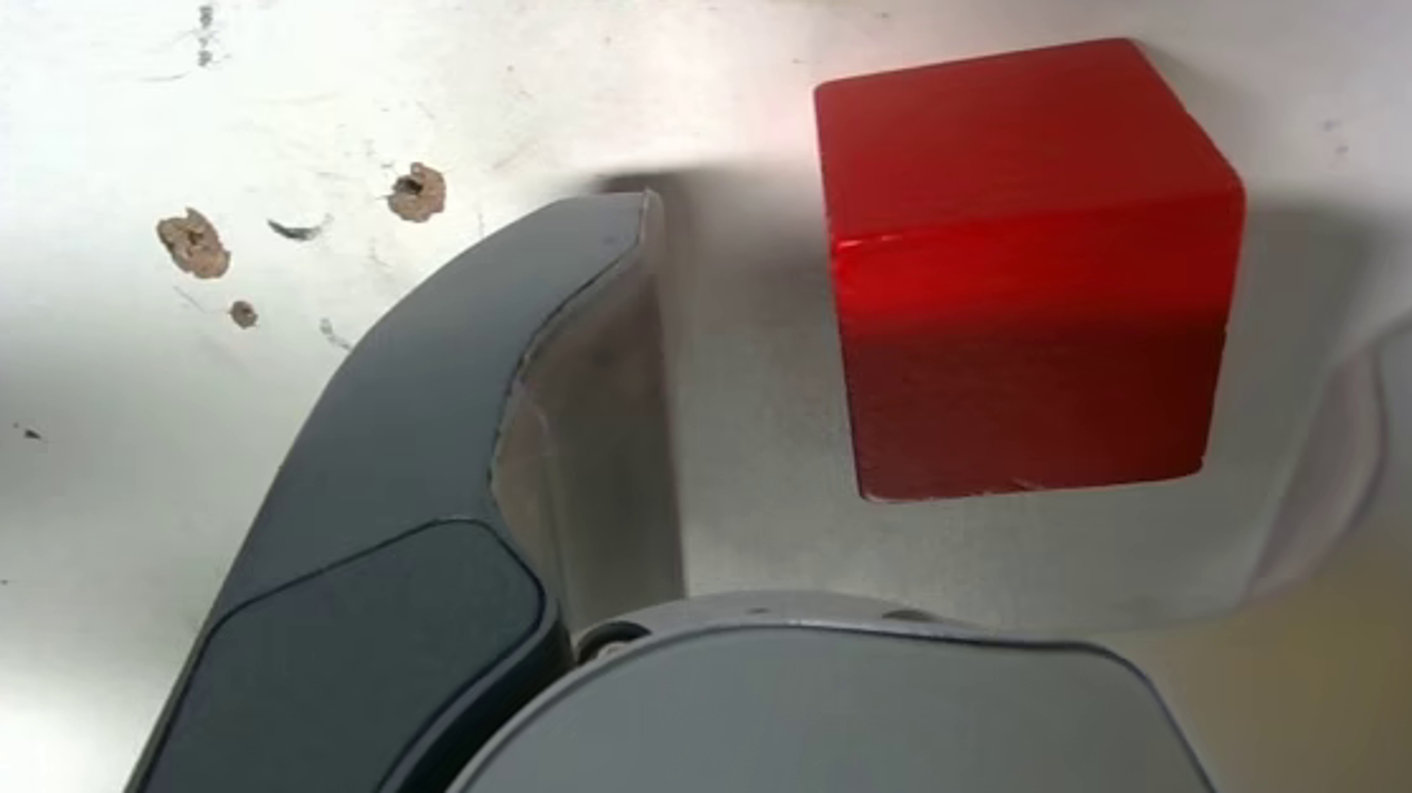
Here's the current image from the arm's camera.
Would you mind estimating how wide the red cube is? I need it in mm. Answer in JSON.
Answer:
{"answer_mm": 39}
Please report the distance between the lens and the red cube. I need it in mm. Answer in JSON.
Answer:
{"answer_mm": 96}
